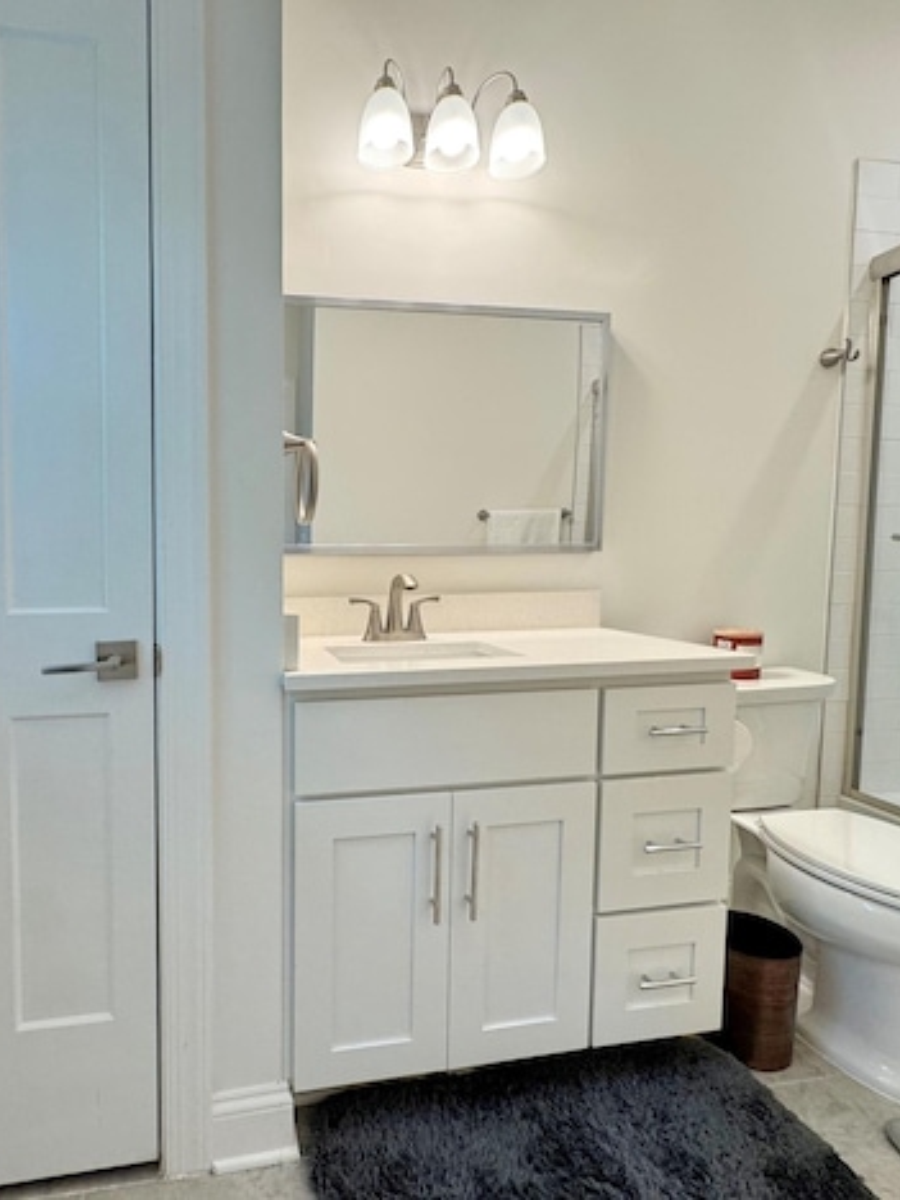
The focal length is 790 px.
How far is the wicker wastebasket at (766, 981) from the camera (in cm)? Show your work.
Opposite edges: (764, 917), (755, 1071)
Real size ≈ 32.9 cm
Size in pixels = sqrt((764 - 755)^2 + (1071 - 917)^2) = 154 px
Depth = focal length * real size / size in pixels = 790 * 32.9 / 154 = 168.8 cm
